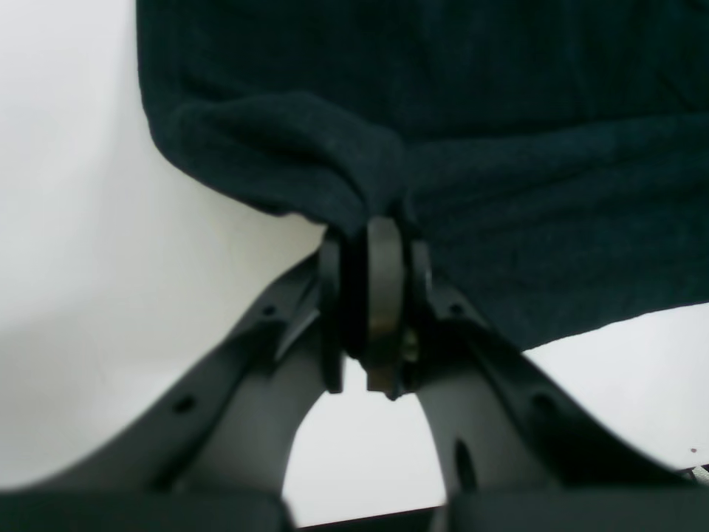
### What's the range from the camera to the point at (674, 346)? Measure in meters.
about 0.188 meters

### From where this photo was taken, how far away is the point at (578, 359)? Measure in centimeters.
about 20.1 centimeters

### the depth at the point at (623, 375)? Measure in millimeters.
about 196 millimeters

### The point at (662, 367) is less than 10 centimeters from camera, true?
no

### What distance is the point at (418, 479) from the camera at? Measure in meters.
about 0.225 meters

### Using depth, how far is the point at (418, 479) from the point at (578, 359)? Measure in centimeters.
about 11.0 centimeters

